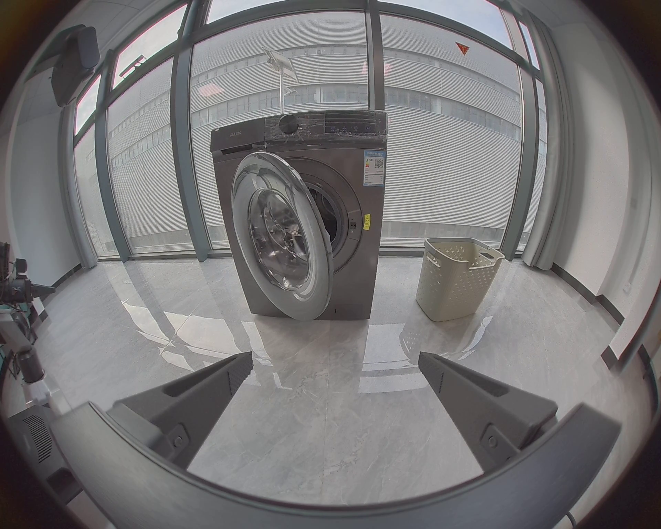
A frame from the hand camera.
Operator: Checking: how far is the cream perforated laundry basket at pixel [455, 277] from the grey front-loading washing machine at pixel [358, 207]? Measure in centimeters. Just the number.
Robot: 49.6
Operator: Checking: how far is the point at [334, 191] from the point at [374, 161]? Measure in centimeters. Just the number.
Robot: 15.7
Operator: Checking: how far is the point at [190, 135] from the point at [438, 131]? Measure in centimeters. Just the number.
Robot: 191.6
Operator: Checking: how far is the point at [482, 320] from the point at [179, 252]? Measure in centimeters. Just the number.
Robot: 250.9
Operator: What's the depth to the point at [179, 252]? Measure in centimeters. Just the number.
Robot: 148.2
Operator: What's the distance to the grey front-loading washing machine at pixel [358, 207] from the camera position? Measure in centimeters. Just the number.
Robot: 57.2
